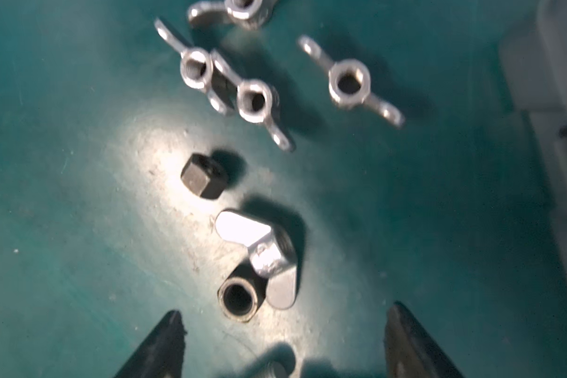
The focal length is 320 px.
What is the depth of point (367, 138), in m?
0.147
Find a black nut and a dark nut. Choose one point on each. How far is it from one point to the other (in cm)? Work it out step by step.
Black nut: pixel (203, 176), depth ≈ 14.5 cm
Dark nut: pixel (239, 298), depth ≈ 15.9 cm
Offset in the image plane ≈ 6.0 cm
Depth offset = 15.9 − 14.5 = 1.4 cm
Straight-line distance = √(offset in the image plane² + depth offset²) = √(6.0² + 1.4²) = 6.2 cm
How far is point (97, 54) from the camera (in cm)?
17.9
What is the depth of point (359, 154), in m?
0.148
